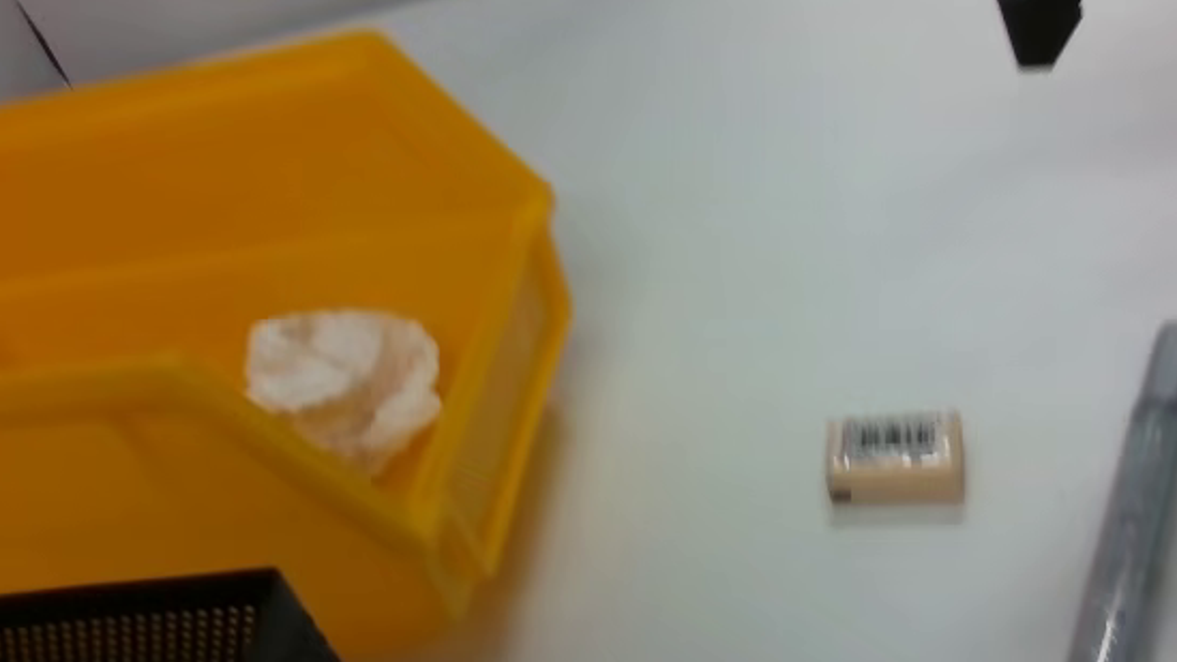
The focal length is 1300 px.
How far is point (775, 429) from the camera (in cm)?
36.4
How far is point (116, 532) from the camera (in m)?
0.316
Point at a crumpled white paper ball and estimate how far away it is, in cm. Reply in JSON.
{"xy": [341, 386], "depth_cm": 36.9}
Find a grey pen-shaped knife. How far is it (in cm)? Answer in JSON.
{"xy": [1124, 575], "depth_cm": 28.0}
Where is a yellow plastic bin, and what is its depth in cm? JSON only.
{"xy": [82, 446], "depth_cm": 29.1}
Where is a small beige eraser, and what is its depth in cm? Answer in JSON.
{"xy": [895, 457], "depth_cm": 32.5}
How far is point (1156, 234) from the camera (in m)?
0.374
